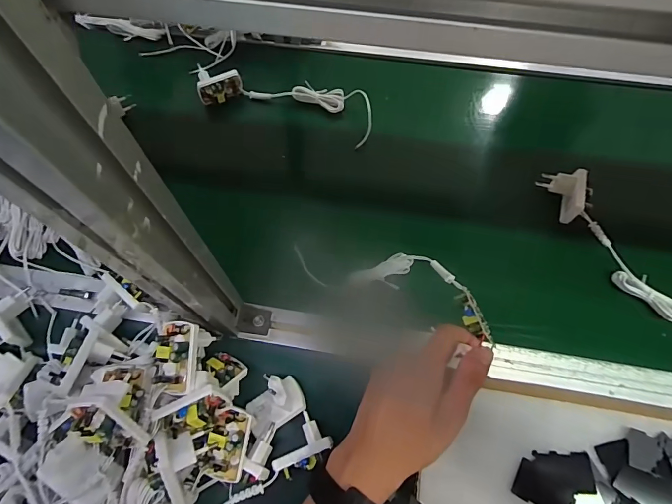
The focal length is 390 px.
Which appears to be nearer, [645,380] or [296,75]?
[645,380]

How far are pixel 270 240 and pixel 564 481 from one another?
0.496 m

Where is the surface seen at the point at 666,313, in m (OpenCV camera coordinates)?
(0.362, 0.068, 0.455)

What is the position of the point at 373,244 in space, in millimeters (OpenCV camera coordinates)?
(72, -15, 776)

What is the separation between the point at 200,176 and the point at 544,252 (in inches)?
24.19

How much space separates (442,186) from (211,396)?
24.12 inches

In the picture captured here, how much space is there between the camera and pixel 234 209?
0.606m

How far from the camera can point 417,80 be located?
69.8 centimetres

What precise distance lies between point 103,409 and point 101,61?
0.534 metres

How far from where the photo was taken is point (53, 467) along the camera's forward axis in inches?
11.65

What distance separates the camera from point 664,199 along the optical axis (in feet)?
1.989

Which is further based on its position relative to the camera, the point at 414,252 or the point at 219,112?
the point at 414,252

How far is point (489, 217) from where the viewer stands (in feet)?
2.589

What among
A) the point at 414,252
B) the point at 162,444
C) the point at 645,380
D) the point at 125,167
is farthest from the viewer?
the point at 414,252

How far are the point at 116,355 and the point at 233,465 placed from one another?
15.7 cm

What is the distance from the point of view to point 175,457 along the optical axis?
0.307 meters

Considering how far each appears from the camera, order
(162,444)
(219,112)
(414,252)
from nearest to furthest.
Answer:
1. (162,444)
2. (219,112)
3. (414,252)

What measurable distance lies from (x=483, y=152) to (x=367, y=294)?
13.86 inches

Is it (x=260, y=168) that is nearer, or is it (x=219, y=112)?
(x=219, y=112)

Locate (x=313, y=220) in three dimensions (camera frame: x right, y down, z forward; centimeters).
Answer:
(-4.4, -5.8, 71.2)

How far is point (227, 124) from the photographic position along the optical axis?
0.561m

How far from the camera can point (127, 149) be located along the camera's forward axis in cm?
16.5

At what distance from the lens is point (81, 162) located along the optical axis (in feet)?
0.440
